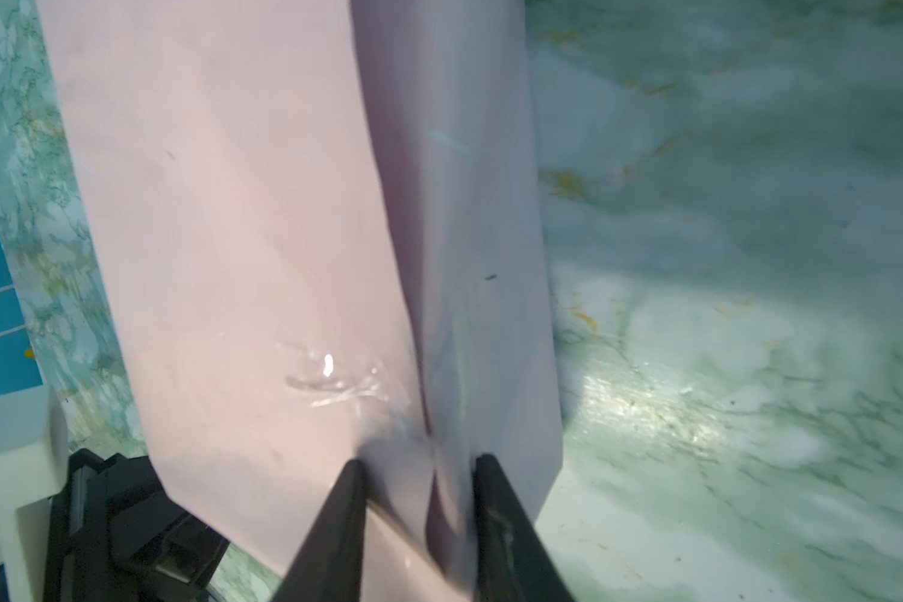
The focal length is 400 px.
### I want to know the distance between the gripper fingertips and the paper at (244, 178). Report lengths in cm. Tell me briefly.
7.3cm from the fingertips.

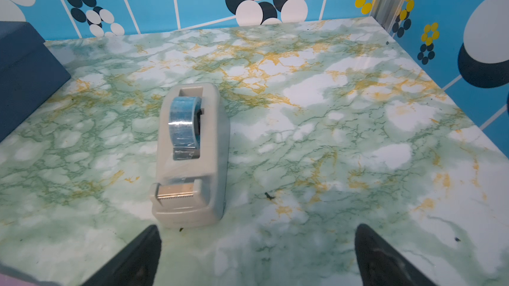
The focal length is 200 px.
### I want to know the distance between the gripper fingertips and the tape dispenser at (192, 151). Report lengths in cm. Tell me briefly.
9.2cm from the fingertips.

